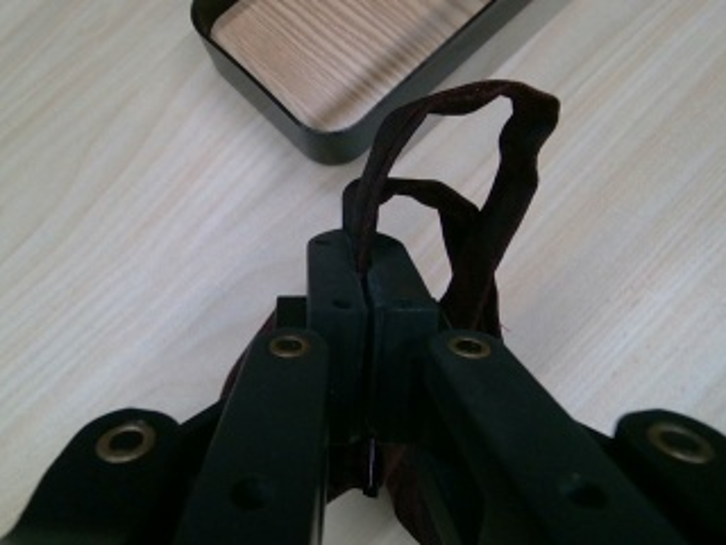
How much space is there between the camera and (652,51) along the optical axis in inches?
9.22

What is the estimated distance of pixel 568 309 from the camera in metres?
0.21

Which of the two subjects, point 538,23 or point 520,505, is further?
point 538,23

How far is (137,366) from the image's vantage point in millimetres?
201

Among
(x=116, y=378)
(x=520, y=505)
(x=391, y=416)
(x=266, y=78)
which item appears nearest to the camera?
(x=520, y=505)

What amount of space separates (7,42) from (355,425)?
281 millimetres

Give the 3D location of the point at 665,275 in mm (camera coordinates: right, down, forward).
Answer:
(122, 1, 211)

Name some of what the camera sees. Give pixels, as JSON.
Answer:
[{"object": "thin dark brown cord", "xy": [470, 171]}]

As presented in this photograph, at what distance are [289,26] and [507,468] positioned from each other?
0.23 metres

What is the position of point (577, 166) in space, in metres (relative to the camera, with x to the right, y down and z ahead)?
(0.092, -0.046, 0.222)

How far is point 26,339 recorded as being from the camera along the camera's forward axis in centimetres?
20.4

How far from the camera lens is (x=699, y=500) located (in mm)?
55

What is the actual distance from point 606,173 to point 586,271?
4.5 centimetres

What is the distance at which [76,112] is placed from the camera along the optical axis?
23.0 cm

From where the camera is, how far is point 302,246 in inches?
8.41

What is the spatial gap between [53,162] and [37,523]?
227 millimetres

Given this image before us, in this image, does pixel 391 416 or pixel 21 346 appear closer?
pixel 391 416

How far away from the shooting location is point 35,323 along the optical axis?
0.20 meters
